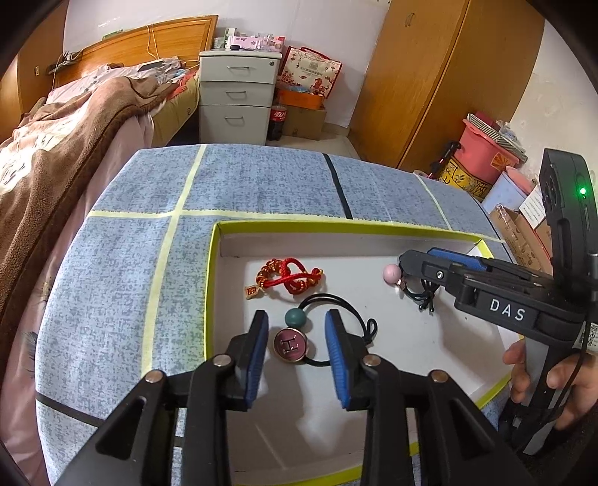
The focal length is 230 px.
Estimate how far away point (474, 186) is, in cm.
78.4
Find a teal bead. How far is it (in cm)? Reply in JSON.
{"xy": [295, 317], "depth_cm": 13.1}
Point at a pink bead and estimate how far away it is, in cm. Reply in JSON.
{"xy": [391, 274], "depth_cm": 16.7}
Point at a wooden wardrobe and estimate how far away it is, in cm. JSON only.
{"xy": [420, 113], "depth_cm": 73.7}
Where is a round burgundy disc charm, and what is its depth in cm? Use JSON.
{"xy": [289, 341], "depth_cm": 12.4}
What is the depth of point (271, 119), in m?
1.18
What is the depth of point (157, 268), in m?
0.14
